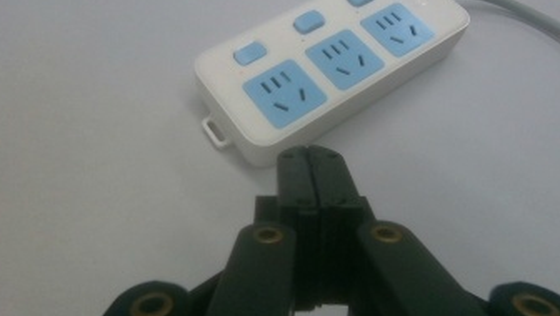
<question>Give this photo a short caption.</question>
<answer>Closed gripper beside a power strip</answer>
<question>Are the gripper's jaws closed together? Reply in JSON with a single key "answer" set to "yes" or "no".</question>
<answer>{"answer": "yes"}</answer>
<question>Of the spot at pixel (345, 142) and the spot at pixel (89, 291), which one is farther from the camera? Format: JSON</question>
<answer>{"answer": "spot at pixel (345, 142)"}</answer>
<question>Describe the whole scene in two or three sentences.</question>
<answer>A white power strip with light blue socket panels and matching blue switches lies on a plain, pale surface, with its cord leading off to the upper right. A dark gripper with brass-coloured joints reaches in from the bottom of the photo, its jaws closed together near the end of the strip.</answer>
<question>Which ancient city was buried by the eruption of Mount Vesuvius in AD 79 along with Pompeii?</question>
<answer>Herculaneum was also buried by the eruption of Mount Vesuvius in AD 79.</answer>
